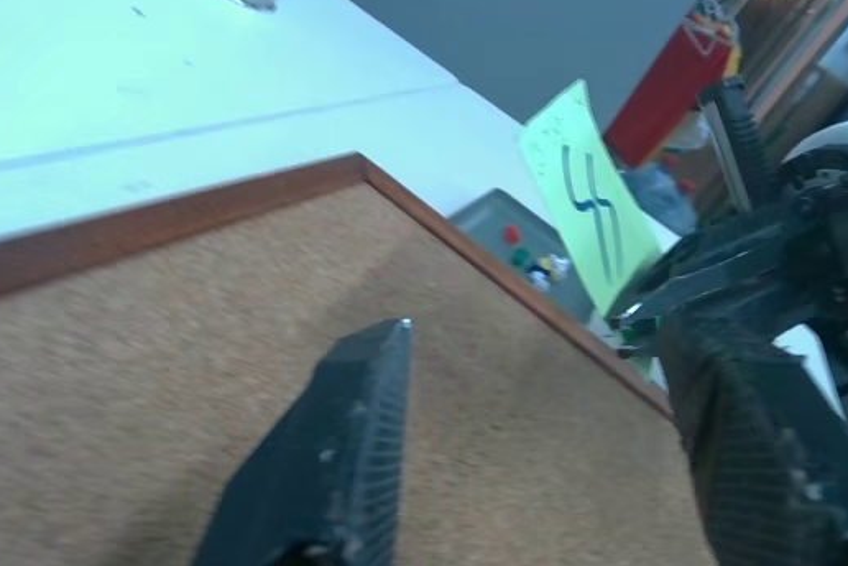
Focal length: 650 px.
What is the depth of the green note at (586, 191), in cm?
18.8
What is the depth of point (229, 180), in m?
0.256
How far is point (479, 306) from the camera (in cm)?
27.9
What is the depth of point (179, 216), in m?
0.217
